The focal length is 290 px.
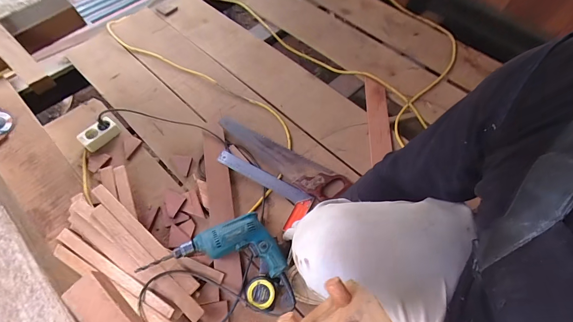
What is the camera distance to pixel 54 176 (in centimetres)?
83.9

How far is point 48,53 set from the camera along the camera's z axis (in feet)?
3.478

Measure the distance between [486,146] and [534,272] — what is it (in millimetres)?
124

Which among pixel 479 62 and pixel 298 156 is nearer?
pixel 298 156

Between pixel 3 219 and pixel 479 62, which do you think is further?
pixel 479 62

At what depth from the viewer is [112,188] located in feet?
2.569

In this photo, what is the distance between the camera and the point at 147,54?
3.574 feet

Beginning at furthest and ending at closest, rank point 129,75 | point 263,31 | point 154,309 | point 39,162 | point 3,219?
1. point 263,31
2. point 129,75
3. point 39,162
4. point 154,309
5. point 3,219

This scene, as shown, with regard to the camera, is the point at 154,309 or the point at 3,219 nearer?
the point at 3,219

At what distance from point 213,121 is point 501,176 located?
0.810m

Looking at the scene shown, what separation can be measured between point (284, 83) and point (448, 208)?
0.719 metres

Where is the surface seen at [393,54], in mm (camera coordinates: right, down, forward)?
(405, -403, 1091)

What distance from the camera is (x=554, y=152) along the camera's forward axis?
0.213 meters

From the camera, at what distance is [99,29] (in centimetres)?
115.7

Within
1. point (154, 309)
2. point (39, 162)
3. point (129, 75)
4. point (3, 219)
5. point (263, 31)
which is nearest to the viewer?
point (3, 219)

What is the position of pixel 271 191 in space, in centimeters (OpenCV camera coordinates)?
(-4.3, 8.6, 82.0)

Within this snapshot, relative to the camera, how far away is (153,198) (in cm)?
80.0

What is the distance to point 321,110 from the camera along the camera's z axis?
96.5 cm

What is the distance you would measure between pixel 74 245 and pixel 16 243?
552 millimetres

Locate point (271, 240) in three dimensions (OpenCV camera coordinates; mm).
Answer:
(-37, 198, 716)

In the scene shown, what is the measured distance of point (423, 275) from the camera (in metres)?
0.325

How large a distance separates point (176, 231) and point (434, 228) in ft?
2.086

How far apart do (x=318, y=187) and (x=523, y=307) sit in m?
0.643
